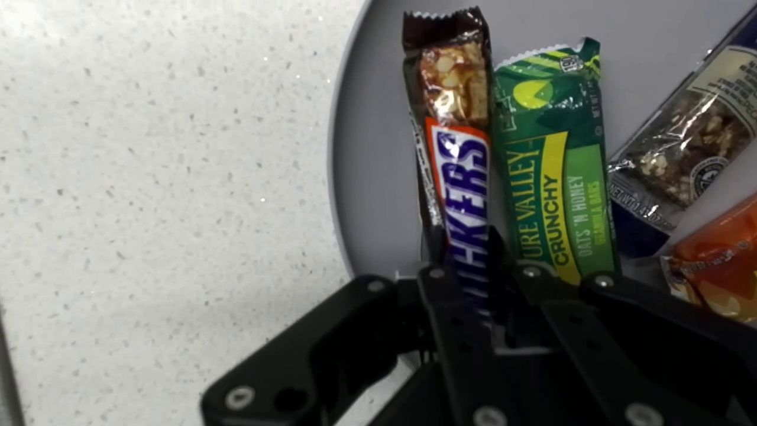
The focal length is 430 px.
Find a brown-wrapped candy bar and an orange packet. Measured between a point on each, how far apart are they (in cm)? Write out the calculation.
Brown-wrapped candy bar: at (445, 39), depth ≈ 13.9 cm
Orange packet: at (711, 264), depth ≈ 17.8 cm
Gap in the image plane ≈ 13.9 cm
Depth gap = 17.8 - 13.9 = 3.9 cm
Straight-line distance = sqrt(gap in the image plane^2 + depth gap^2) = sqrt(13.9^2 + 3.9^2) = 14.4 cm
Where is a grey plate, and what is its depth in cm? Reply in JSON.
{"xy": [658, 34], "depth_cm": 18.5}
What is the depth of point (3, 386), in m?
0.205
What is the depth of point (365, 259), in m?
0.189
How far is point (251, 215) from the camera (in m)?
0.196
